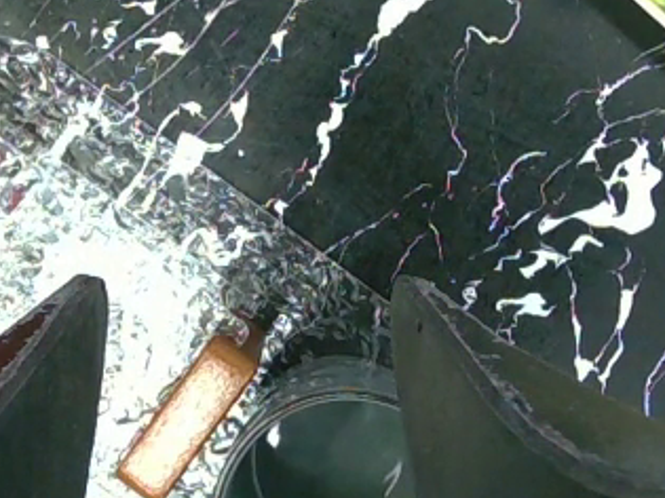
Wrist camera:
Which lies at a shorter distance from the camera: the spot at pixel <410, 406> or the spot at pixel <203, 36>? -> The spot at pixel <410, 406>.
Is the separation between the spot at pixel <180, 165> and the camera under 50 cm? (Y/N) -> Y.
what is distance between the spot at pixel <180, 165> and the spot at pixel <368, 342>
Measure in centimeters. -> Approx. 10.9 cm.
